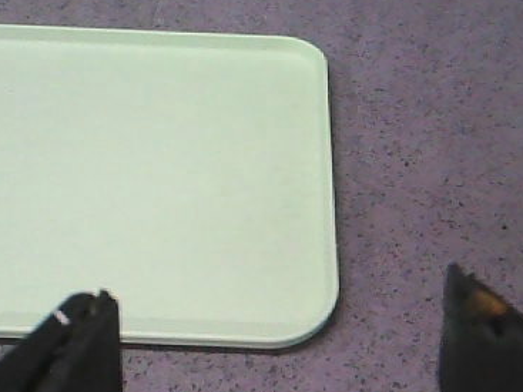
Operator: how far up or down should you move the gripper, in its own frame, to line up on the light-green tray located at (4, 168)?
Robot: Down: 3.5 inches.
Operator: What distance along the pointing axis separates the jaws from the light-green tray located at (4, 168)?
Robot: Approx. 11.3 inches.
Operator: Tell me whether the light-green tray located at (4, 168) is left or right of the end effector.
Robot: Left.
